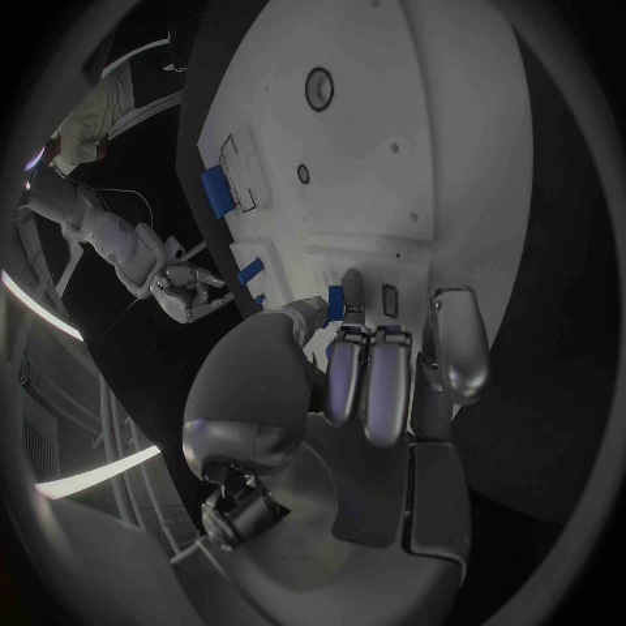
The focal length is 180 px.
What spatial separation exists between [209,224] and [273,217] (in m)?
0.331

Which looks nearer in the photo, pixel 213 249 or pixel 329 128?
pixel 329 128

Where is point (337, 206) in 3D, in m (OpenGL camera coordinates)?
(0.014, 0.058, -0.111)

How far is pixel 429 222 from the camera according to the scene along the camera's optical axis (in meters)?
0.075

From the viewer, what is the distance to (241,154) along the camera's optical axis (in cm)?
13.5

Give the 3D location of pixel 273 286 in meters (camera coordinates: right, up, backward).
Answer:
(-0.061, 0.032, -0.245)

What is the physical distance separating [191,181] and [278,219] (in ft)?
1.236

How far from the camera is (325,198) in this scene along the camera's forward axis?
0.114m

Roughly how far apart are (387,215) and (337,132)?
49 mm

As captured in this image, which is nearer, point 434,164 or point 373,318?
point 434,164

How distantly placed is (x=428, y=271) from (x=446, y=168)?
0.157 feet

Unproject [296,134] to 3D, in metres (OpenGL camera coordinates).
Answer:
(-0.014, 0.100, -0.099)

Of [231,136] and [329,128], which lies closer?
[329,128]

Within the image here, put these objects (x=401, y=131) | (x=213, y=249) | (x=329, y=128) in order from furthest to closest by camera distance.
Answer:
(x=213, y=249), (x=329, y=128), (x=401, y=131)

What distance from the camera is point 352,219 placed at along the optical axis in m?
0.108

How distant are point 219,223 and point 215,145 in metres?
0.175

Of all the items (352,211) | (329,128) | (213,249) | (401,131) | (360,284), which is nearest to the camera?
(401,131)

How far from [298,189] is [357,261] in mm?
65

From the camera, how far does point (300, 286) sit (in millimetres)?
217

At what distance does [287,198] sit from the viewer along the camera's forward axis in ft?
0.493

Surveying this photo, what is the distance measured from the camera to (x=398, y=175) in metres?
0.073

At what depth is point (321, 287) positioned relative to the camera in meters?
0.173

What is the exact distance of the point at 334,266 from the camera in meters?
0.144
